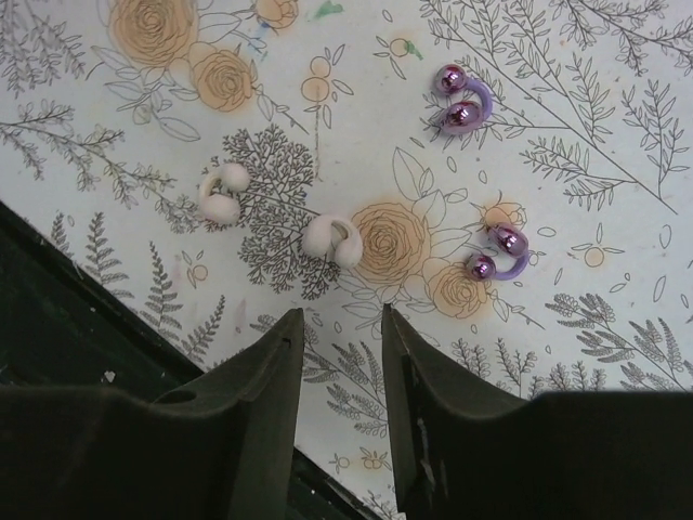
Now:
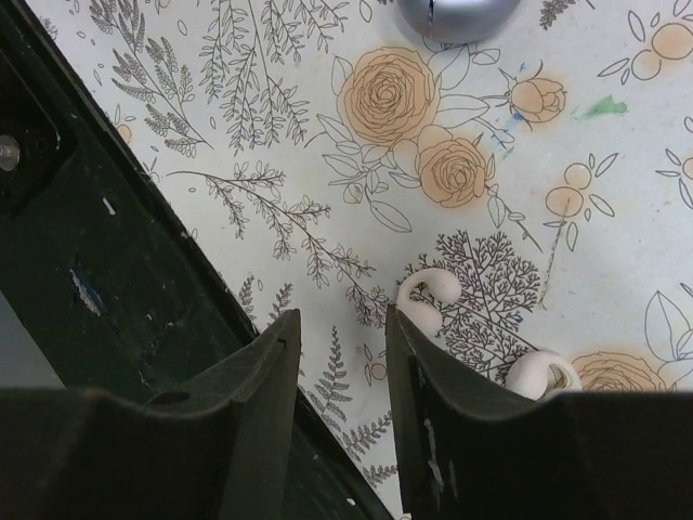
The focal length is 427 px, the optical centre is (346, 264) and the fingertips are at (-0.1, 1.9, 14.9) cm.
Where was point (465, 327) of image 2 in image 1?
[263, 212]
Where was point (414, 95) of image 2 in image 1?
[176, 18]
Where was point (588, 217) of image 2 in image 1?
[335, 98]
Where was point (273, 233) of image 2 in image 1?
[73, 167]
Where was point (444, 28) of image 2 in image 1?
out of view
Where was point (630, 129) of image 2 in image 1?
[349, 24]
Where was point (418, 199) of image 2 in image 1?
[199, 109]
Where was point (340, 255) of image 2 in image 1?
[142, 173]
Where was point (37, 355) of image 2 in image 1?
out of view
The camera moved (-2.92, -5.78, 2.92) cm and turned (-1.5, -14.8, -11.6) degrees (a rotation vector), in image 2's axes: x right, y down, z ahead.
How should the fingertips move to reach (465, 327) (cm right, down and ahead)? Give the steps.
Match in image 1: (263, 212)
Lens distortion: small
Without the rotation = (263, 212) rotated by (1.5, 14.8, 11.6) degrees = (387, 197)
Shift in y = 197 - 327 = -130 px
Pixels from centre = 197 - 264 = -67 px
Depth = (focal length * move down - pixels from centre * move ahead) / shift = (427 * (-5.78) - (-67) * 2.92) / (-130) = (-2468.06 - (-195.64)) / (-130) = -2272.42 / (-130) = 17.5 cm
Right of the camera = (x - centre x) * depth / focal length = (465 - 346) * 17.5 / 427 = 4.9 cm
Down from the camera = (y - centre y) * depth / focal length = (327 - 264) * 17.5 / 427 = 2.6 cm
From the fingertips = (right, down, depth) - fingertips = (4.9, 2.6, 17.5) - (-0.1, 1.9, 14.9) = (5.0, 0.7, 2.6) cm
Between the fingers? no
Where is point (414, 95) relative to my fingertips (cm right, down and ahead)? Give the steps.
Match in image 1: (176, 18)
Lens distortion: small
Without the rotation = (176, 18) rotated by (1.5, 14.8, 11.6) degrees = (343, -1)
Shift in y = -1 - 95 = -96 px
Pixels from centre = -1 - 264 = -265 px
Depth = (focal length * move down - pixels from centre * move ahead) / shift = (427 * (-5.78) - (-265) * 2.92) / (-96) = (-2468.06 - (-773.8)) / (-96) = -1694.26 / (-96) = 17.6 cm
Right of the camera = (x - centre x) * depth / focal length = (414 - 346) * 17.6 / 427 = 2.8 cm
Down from the camera = (y - centre y) * depth / focal length = (95 - 264) * 17.6 / 427 = -7.0 cm
From the fingertips = (right, down, depth) - fingertips = (2.8, -7.0, 17.6) - (-0.1, 1.9, 14.9) = (2.9, -8.9, 2.7) cm
Between the fingers? no
